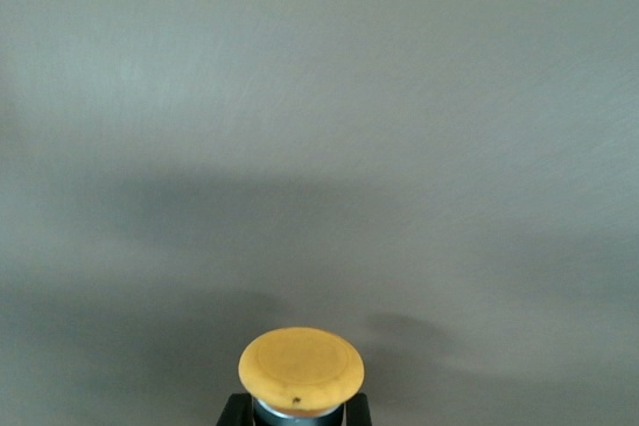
Query: How wide do my fingers need to spread to hold the button, in centimeters? Just the number.
Result: 3.9
Query: I'd like the distance from the camera to the button. (in centimeters) Just the number.
Result: 14.0
